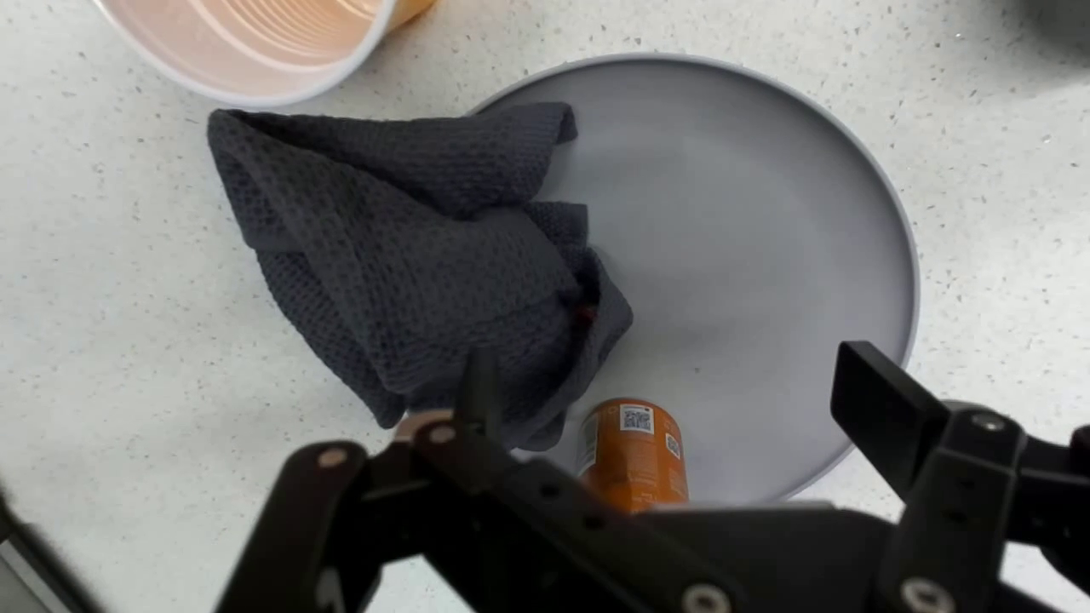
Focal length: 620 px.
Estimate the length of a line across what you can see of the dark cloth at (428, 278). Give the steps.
Real size ≈ 14.4 cm
Edge pixels: (266, 282), (605, 274)
Apparent size = √((605 − 266)² + (282 − 274)²) = 339 px
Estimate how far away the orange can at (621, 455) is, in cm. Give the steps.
Real size ≈ 5.2 cm
Edge pixels: (583, 459), (683, 449)
Apparent size = √((683 − 583)² + (459 − 449)²) = 100 px
Distance from the camera = focal length × real size ÷ apparent size = 620 × 5.2 ÷ 100 = 32.2 cm
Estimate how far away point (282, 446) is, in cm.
38.8
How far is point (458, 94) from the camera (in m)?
0.284
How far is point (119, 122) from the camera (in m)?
0.306
